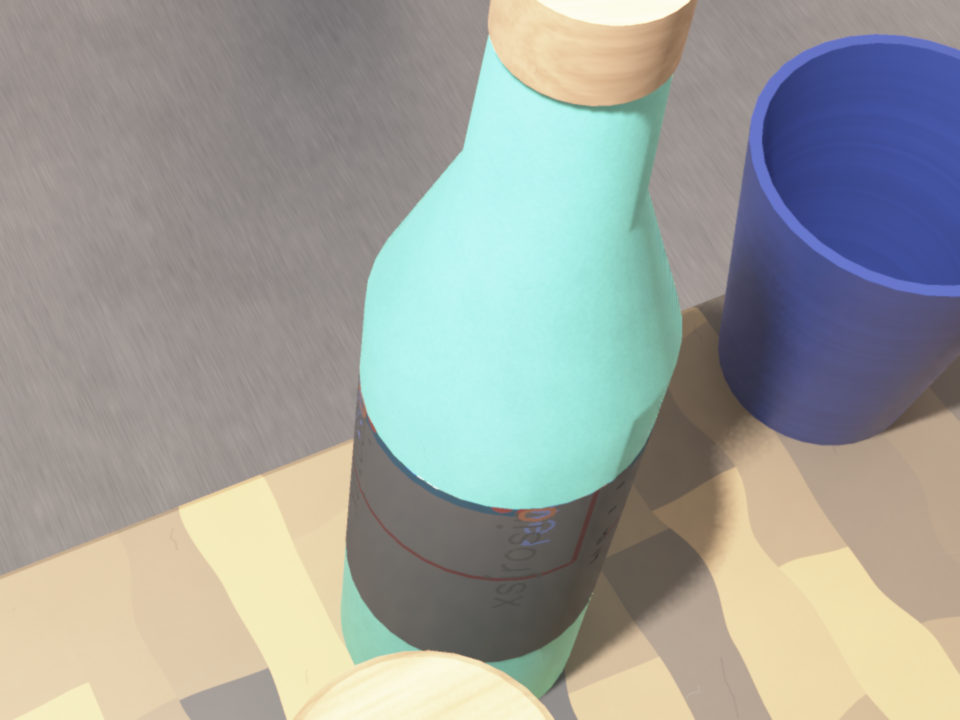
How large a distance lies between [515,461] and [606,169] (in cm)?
6.8

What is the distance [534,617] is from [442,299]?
10.4cm

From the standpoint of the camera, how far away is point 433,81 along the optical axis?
1.409 m

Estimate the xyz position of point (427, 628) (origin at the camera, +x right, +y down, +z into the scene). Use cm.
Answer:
(-1.2, 5.9, 38.4)

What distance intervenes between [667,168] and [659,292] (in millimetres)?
1091

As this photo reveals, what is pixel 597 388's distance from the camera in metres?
0.308

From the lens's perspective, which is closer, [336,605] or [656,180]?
[336,605]

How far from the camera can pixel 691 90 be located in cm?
143.2

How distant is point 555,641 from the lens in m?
0.402

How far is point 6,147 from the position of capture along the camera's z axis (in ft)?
4.364

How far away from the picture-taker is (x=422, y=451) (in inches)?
12.81

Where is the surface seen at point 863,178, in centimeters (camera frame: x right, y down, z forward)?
(10.5, -4.9, 47.7)

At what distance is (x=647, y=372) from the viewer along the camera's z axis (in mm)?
315

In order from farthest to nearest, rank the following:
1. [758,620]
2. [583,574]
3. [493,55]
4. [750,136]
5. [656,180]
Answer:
[656,180] > [758,620] > [750,136] > [583,574] > [493,55]

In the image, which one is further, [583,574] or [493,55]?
[583,574]

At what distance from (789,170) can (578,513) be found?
0.163 meters

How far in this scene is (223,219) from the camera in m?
1.315
